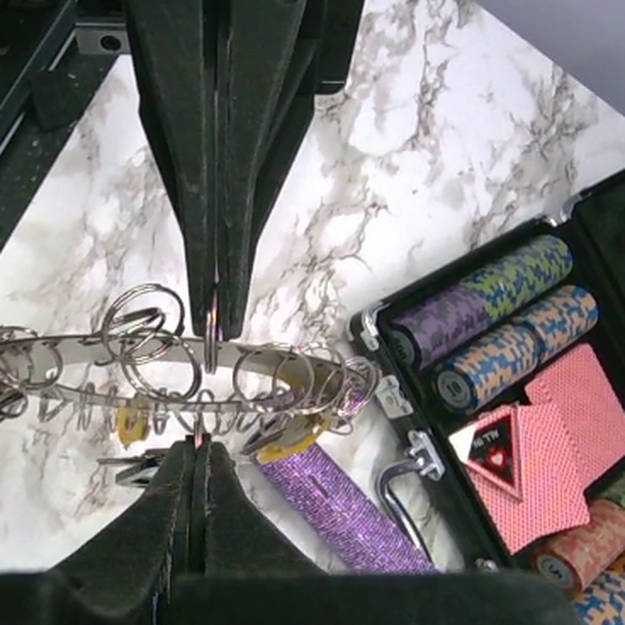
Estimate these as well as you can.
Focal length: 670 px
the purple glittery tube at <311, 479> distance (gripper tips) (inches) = 10.1
